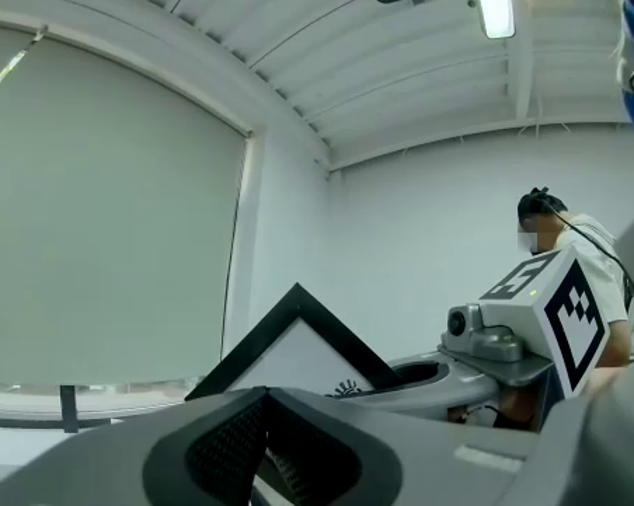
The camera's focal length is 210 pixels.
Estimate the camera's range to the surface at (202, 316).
1.24 m
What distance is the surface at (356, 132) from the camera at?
2.38 m
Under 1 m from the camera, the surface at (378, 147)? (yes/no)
no
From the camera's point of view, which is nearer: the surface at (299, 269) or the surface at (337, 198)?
the surface at (299, 269)
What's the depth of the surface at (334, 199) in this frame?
2.64 m
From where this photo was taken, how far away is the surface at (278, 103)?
1.84 m
